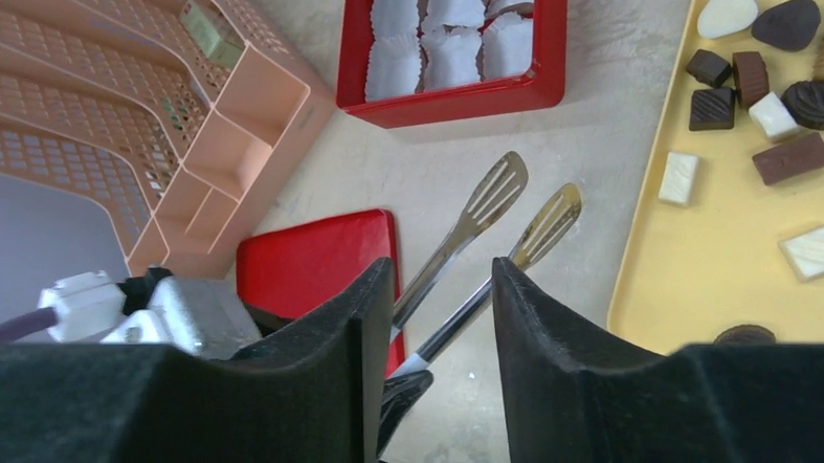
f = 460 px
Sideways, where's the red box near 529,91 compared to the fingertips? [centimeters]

right 6.3

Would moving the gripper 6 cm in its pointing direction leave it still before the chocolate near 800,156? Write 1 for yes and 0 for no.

1

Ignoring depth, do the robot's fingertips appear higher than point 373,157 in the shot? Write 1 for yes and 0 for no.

0

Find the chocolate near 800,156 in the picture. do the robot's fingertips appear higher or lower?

lower

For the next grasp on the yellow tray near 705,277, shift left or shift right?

right

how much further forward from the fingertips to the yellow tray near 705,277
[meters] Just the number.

0.078

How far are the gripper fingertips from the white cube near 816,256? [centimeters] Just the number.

24.4

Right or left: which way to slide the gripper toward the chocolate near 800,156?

right

